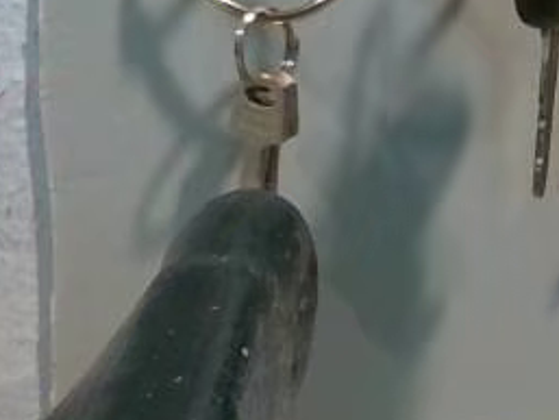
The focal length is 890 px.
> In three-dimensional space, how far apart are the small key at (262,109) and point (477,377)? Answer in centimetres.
9.9 centimetres.
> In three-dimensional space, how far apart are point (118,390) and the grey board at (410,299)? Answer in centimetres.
17.0 centimetres.
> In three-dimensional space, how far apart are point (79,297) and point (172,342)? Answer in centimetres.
15.3 centimetres.
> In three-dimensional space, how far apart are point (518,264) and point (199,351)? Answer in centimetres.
17.8 centimetres.
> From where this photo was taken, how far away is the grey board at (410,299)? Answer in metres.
0.230 metres.
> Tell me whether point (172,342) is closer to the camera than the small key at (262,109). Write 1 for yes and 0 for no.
1
